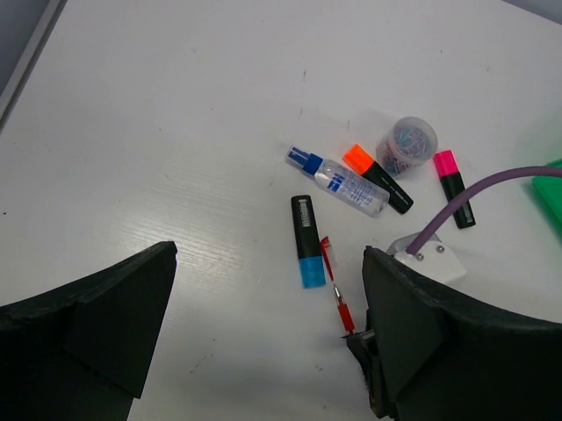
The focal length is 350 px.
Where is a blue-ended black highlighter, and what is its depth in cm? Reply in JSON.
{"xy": [306, 241], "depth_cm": 38.4}
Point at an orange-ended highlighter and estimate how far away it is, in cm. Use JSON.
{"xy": [378, 175], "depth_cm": 42.2}
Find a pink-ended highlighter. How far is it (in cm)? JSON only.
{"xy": [454, 186], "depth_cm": 44.2}
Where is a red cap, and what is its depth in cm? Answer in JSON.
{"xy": [327, 256], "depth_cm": 40.1}
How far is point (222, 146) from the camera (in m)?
0.40
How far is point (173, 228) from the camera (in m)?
0.37
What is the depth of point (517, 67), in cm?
53.4
